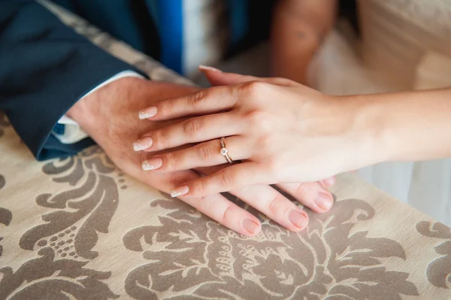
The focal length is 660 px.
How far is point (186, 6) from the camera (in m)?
0.679
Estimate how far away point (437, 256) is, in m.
0.454
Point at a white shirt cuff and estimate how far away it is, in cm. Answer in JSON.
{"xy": [74, 125], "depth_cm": 54.2}
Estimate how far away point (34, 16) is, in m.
0.594
